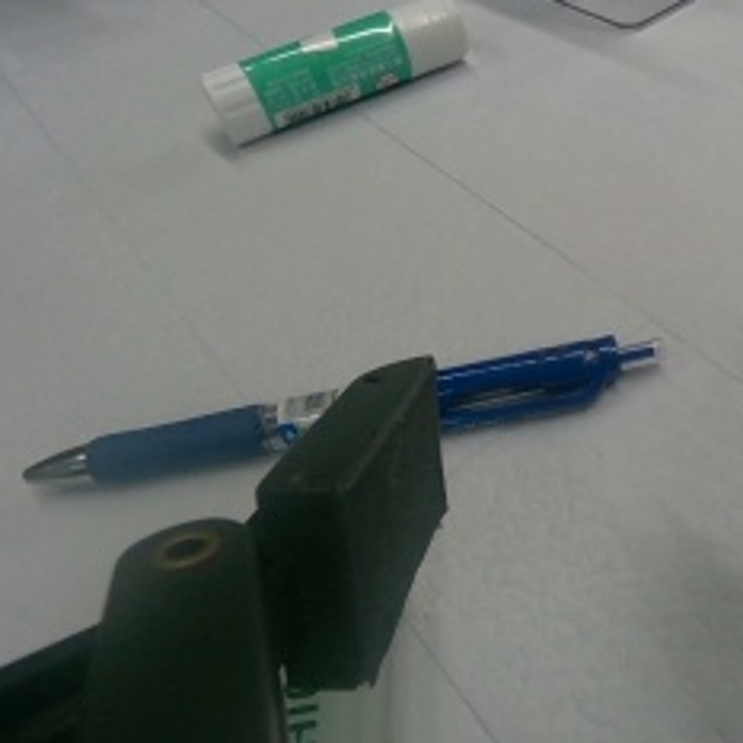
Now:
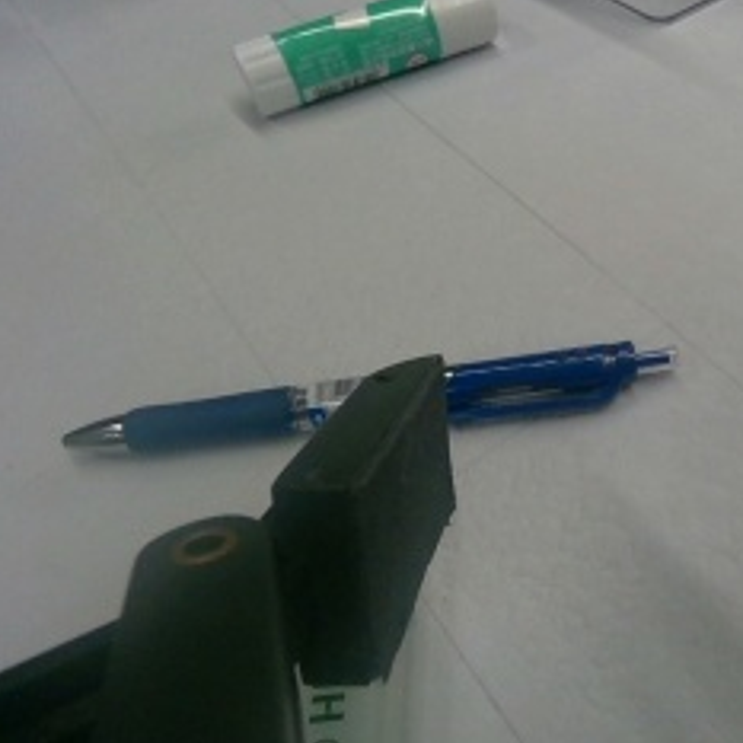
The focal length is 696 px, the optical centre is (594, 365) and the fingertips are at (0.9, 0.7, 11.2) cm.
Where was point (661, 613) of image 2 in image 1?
[659, 616]
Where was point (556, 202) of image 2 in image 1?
[533, 207]
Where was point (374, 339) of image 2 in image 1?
[349, 353]
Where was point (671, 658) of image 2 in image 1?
[672, 664]
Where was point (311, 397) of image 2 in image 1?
[281, 414]
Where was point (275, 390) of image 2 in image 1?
[246, 409]
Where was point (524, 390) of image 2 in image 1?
[504, 393]
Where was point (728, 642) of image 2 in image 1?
[733, 643]
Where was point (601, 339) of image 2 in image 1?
[582, 336]
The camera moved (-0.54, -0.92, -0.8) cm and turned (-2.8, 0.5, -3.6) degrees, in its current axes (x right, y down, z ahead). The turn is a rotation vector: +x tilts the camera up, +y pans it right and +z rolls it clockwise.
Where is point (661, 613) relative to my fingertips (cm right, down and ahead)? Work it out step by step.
Same point in image 1: (659, 616)
Lens distortion: small
With the camera's turn undone = (659, 616) rotated by (2.8, -0.5, 3.6) degrees = (637, 581)
Parallax in y = 581 - 613 = -32 px
Pixels from centre = 581 - 365 = 216 px
Depth = (focal length · move down - pixels from centre · move ahead) / parallax = (696 · (-0.92) - 216 · (-0.8)) / (-32) = (-640.32 - (-172.8)) / (-32) = -467.52 / (-32) = 14.6 cm
Right of the camera = (x - centre x) · depth / focal length = (661 - 594) · 14.6 / 696 = 1.4 cm
Down from the camera = (y - centre y) · depth / focal length = (613 - 365) · 14.6 / 696 = 5.2 cm
From the fingertips = (right, down, depth) - fingertips = (1.4, 5.2, 14.6) - (0.9, 0.7, 11.2) = (0.5, 4.5, 3.4) cm
Would the fingertips close on that exact spot? no
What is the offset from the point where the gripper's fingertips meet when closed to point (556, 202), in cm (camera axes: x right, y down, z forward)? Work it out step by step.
Same point in image 1: (533, 207)
Lens distortion: small
With the camera's turn undone = (533, 207) rotated by (2.8, -0.5, 3.6) degrees = (537, 167)
Parallax in y = 167 - 202 = -35 px
Pixels from centre = 167 - 365 = -198 px
Depth = (focal length · move down - pixels from centre · move ahead) / parallax = (696 · (-0.92) - (-198) · (-0.8)) / (-35) = (-640.32 - 158.4) / (-35) = -798.72 / (-35) = 22.8 cm
Right of the camera = (x - centre x) · depth / focal length = (556 - 594) · 22.8 / 696 = -1.2 cm
Down from the camera = (y - centre y) · depth / focal length = (202 - 365) · 22.8 / 696 = -5.3 cm
From the fingertips = (right, down, depth) - fingertips = (-1.2, -5.3, 22.8) - (0.9, 0.7, 11.2) = (-2.1, -6.0, 11.6) cm
Would the fingertips close on that exact spot? no
